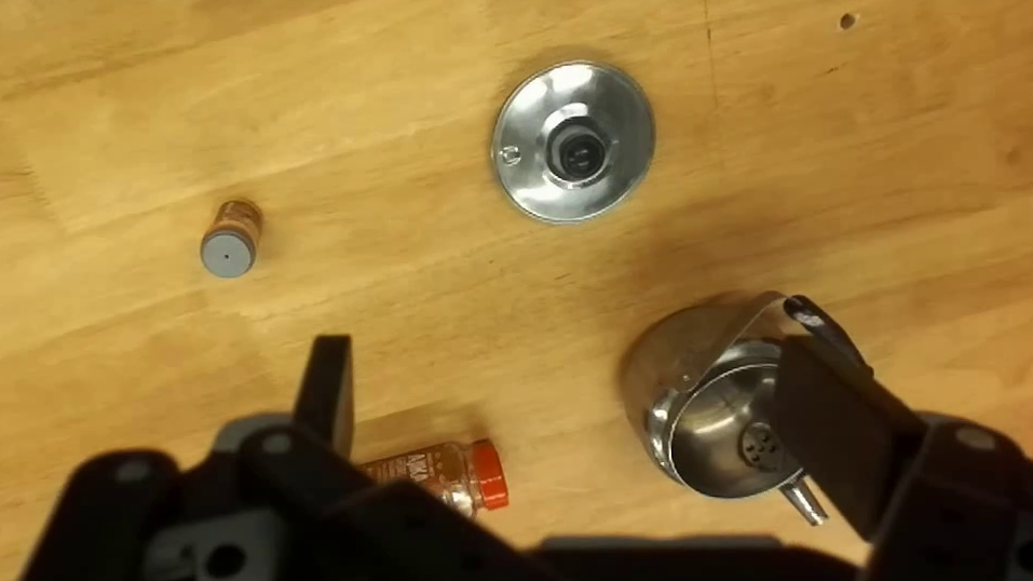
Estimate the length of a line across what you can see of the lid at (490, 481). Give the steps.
Real span ≈ 4.6 cm
Endpoints: (480, 440), (497, 508)
Span in pixels = √((497 - 480)² + (508 - 440)²) = 70 px
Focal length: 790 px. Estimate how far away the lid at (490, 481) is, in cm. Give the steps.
Distance = focal length × real span / span in pixels = 790 × 4.6 / 70 = 51.9 cm
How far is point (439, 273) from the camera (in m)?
0.487
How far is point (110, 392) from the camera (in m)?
0.503
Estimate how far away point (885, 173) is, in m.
0.483
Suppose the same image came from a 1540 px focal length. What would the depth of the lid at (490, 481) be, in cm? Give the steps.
Distance = focal length × real span / span in pixels = 1540 × 4.6 / 70 = 101.2 cm
